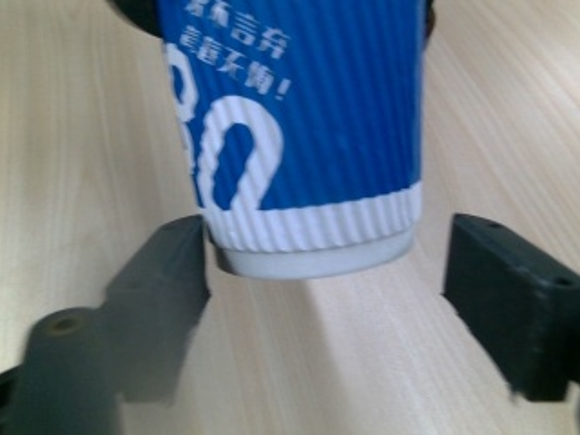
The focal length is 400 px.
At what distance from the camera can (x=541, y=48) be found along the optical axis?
0.275m

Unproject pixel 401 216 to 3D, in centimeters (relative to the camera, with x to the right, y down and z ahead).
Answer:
(2.8, 0.0, 9.8)

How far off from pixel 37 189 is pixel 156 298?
18.3cm

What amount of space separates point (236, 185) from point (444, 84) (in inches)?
8.38

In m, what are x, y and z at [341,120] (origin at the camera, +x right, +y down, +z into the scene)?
(0.011, -0.021, 0.086)

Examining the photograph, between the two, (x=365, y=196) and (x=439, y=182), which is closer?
(x=365, y=196)

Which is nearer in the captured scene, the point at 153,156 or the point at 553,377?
the point at 553,377

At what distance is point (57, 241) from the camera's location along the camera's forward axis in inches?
7.77

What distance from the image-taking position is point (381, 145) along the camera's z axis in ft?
0.297

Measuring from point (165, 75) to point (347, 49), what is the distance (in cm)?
20.4

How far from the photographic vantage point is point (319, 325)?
181 millimetres

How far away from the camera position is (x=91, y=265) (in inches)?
7.55

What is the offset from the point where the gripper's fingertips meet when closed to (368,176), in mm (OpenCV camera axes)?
(9, -16, -21)

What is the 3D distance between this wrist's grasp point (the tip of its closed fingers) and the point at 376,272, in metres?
0.090

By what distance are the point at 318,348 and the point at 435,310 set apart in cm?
5.9

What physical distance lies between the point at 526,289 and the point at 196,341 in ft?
0.465

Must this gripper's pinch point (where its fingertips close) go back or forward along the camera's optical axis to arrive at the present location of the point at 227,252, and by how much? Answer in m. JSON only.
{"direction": "back", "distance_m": 0.027}

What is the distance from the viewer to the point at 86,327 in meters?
0.064

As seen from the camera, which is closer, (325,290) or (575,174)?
(325,290)

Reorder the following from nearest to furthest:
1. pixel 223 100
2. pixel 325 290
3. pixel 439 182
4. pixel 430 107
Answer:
pixel 223 100 < pixel 325 290 < pixel 439 182 < pixel 430 107

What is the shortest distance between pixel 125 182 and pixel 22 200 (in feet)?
0.177

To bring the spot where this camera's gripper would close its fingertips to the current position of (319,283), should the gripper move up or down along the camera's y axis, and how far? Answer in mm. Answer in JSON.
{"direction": "down", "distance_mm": 26}

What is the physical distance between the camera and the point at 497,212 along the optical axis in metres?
0.210

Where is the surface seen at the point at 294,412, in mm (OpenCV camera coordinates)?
(2, 81, 163)

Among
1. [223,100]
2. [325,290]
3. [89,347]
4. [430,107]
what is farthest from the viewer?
[430,107]

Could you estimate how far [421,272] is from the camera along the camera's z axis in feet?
0.636

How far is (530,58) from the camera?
26.9 cm
